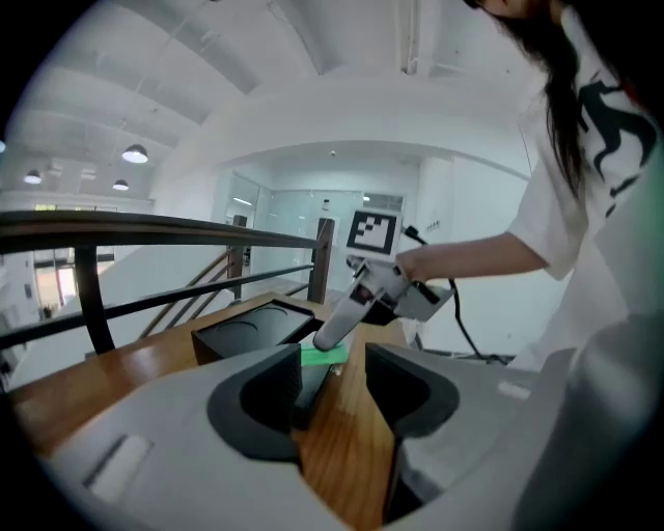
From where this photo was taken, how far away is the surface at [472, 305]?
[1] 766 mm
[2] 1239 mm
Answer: [2]
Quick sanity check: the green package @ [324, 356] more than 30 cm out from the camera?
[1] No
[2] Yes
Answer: [1]
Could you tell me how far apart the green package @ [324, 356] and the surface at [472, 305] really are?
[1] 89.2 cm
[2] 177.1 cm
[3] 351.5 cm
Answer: [2]
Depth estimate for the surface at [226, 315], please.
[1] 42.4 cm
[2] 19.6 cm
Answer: [1]
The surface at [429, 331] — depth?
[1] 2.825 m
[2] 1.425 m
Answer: [2]
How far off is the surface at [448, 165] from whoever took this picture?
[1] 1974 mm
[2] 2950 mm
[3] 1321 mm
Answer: [3]
